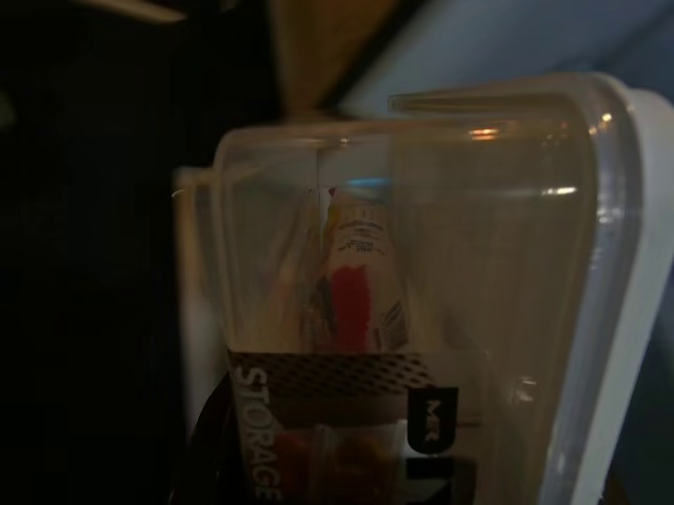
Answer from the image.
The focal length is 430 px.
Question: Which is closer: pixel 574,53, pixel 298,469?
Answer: Pixel 298,469 is closest.

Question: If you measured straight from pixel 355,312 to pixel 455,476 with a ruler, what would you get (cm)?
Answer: Around 2.7 centimetres, point to point.

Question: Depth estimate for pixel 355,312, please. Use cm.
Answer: That's 6.2 centimetres.

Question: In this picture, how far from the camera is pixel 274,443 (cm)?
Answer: 6.1 centimetres or so.

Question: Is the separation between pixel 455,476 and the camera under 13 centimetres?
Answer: Yes.

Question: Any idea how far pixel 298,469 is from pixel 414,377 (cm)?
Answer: Roughly 2.2 centimetres.

